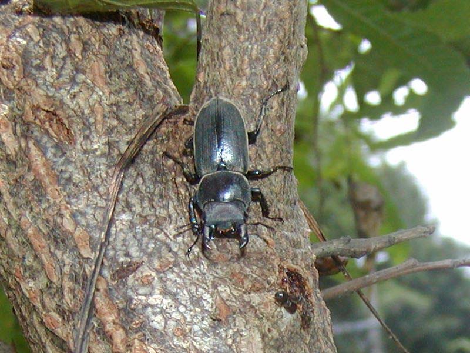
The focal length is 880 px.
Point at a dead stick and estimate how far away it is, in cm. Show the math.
Pixel: (368, 243)
Edges: (314, 253), (433, 230)
Span in pixels = √((433 - 314)² + (253 - 230)²) = 121 px
Actual span ≈ 3.9 cm
Depth = focal length · actual span / span in pixels = 880 · 3.9 / 121 = 28.4 cm
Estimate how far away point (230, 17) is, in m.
0.270
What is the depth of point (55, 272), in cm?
24.4
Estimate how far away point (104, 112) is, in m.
0.256
